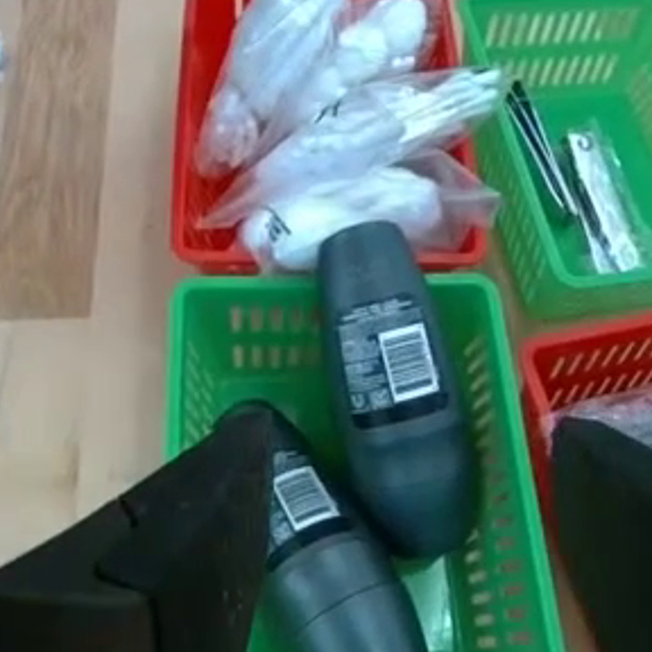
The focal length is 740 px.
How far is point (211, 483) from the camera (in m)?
0.079
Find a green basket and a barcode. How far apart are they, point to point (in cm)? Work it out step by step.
Green basket: at (243, 318), depth ~ 26.2 cm
Barcode: at (404, 342), depth ~ 23.2 cm
Offset across the image ~ 5.5 cm
Depth offset = 26.2 - 23.2 = 3.0 cm
Straight-line distance = sqrt(offset across the image**2 + depth offset**2) = sqrt(5.5**2 + 3.0**2) = 6.3 cm
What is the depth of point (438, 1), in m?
0.308
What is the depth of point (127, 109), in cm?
35.1
